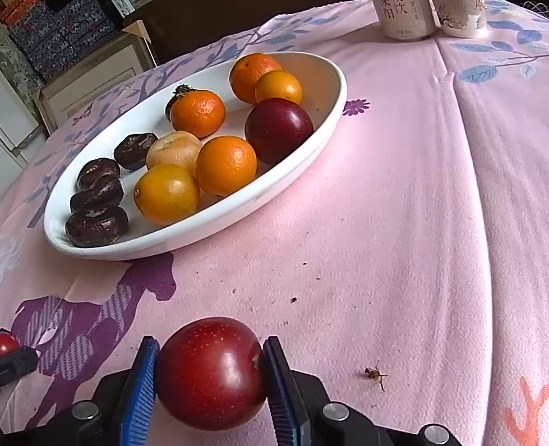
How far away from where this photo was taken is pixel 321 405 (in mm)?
78

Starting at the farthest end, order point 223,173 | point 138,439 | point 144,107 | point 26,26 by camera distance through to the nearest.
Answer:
point 26,26 > point 144,107 > point 223,173 > point 138,439

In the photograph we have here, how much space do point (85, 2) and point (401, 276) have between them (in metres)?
1.513

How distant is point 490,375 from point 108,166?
297 mm

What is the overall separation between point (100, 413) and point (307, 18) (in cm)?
55.4

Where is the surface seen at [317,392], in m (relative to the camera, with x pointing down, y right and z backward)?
(0.044, 0.013, -0.084)

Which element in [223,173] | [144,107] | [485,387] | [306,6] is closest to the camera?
[485,387]

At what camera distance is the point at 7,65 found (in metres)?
1.107

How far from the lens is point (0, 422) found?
0.469 ft

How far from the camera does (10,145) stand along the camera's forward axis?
1151 millimetres

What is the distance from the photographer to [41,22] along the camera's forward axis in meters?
1.081

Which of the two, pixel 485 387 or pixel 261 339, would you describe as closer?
pixel 485 387

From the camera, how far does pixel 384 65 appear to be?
283 millimetres

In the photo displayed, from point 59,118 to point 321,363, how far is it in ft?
5.090

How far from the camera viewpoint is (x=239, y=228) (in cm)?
19.6

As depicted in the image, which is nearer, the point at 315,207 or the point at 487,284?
the point at 487,284

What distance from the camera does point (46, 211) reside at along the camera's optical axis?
0.229 meters

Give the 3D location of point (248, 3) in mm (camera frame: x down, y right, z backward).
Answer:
(-729, -51, -981)

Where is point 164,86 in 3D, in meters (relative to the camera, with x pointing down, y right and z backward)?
(-0.214, -0.161, -0.486)

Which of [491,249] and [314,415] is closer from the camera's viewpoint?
[314,415]

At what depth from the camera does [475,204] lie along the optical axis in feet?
0.486

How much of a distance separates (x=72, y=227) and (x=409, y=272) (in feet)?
0.642

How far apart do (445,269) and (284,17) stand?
21.47 inches
